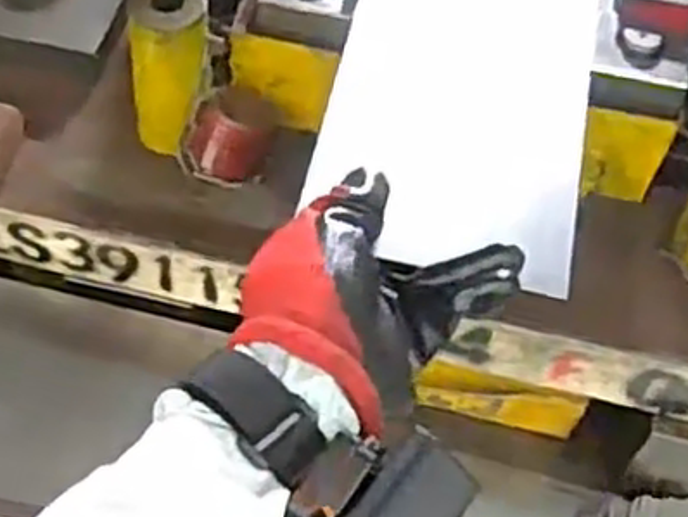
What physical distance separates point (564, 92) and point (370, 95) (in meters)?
0.096

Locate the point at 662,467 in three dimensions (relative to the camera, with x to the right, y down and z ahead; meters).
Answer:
(0.173, 0.114, 0.614)

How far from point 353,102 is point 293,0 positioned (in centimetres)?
7.5

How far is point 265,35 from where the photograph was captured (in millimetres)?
577

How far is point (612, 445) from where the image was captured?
0.673 metres

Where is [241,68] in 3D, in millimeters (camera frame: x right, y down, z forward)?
(-57, -105, 606)

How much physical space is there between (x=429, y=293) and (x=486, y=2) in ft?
0.652

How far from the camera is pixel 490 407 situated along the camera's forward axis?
25.48 inches

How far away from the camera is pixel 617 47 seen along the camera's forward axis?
56.5cm

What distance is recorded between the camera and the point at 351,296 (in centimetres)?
41.9

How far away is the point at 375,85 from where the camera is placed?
540 millimetres

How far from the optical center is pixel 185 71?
0.562 m

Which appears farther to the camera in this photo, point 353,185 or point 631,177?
point 631,177

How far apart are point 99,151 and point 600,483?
355 mm

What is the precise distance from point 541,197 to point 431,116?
68mm

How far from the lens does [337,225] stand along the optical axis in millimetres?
437

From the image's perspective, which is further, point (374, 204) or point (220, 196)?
point (220, 196)

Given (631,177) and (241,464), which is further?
(631,177)

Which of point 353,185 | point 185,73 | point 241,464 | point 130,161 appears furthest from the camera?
point 130,161

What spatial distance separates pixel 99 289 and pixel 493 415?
24.0 centimetres

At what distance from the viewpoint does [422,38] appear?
1.848 feet

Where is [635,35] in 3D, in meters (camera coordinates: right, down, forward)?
(0.149, -0.114, 0.569)

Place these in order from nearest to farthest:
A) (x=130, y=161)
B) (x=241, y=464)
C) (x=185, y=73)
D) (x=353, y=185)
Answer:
(x=241, y=464), (x=353, y=185), (x=185, y=73), (x=130, y=161)
